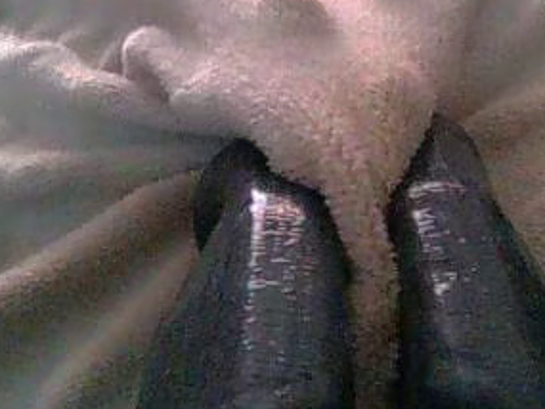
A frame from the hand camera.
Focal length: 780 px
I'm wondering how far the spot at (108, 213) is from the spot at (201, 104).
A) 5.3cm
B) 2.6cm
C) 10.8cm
B
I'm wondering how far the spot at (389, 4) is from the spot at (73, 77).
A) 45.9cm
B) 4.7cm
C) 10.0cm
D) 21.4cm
B
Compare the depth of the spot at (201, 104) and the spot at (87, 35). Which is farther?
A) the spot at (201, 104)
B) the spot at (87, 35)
B
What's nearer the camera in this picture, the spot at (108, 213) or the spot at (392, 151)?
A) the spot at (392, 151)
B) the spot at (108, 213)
A
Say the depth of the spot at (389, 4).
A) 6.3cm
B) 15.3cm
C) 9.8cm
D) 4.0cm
C
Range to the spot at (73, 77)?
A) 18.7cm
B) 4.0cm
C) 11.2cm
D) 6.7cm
C
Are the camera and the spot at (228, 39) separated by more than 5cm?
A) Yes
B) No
A
